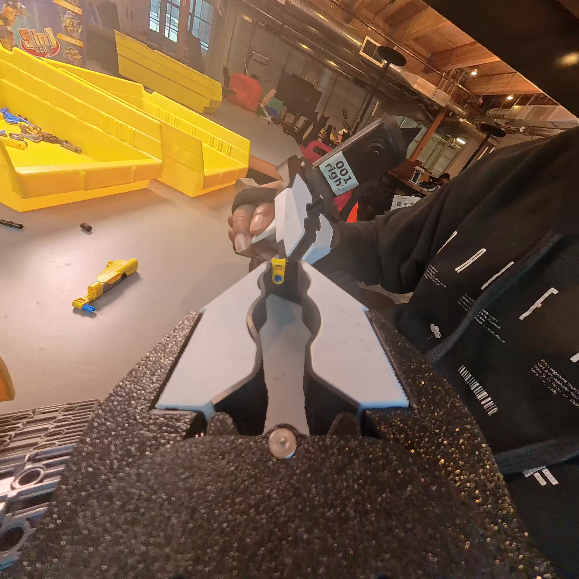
**Which of the yellow assembly @ (105, 283) and the black pin @ (85, 227) is at the front, depth-wise?**
The yellow assembly, I think.

**Which of the point at (292, 293) and the point at (396, 14) is at the front, depth-wise?**
The point at (292, 293), I think.

**Which of the grey table @ (156, 250) and the point at (459, 55) is at the front, depth-wise?**
The grey table @ (156, 250), I think.

**Which of the point at (172, 223) and the point at (162, 371) is at the front, depth-wise?**
The point at (162, 371), I think.

**Which of the point at (8, 261) and the point at (347, 393) is at the front, depth-wise?**
The point at (347, 393), I think.

**Estimate the distance that separates the grey table @ (156, 250) and the point at (292, 293).**
Around 179 millimeters, point to point.

**What distance separates the black pin @ (85, 227) from the point at (8, 261)?**
~78 millimeters

**Estimate the true distance between the yellow assembly @ (105, 283) and the point at (459, 55).**
They're about 6677 millimeters apart.

